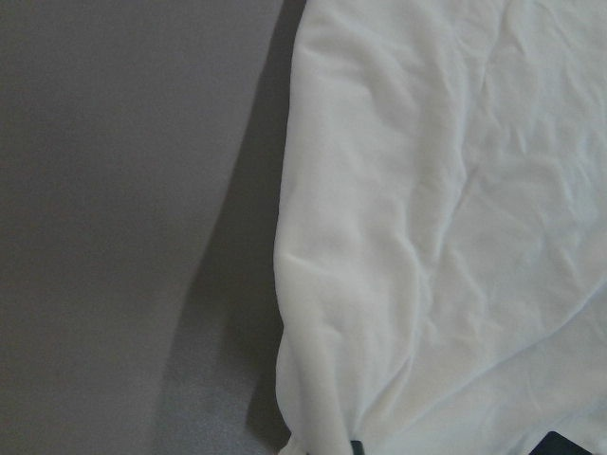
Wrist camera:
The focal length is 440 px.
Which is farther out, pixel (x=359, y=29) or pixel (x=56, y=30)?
pixel (x=359, y=29)
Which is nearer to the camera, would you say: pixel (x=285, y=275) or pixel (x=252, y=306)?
pixel (x=285, y=275)
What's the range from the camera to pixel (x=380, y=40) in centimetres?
17.8
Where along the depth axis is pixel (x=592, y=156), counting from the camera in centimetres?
23.3
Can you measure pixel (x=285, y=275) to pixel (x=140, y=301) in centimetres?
5.6
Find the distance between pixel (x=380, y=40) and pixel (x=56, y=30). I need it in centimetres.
11.8
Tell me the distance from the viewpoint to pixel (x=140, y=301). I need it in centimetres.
16.2
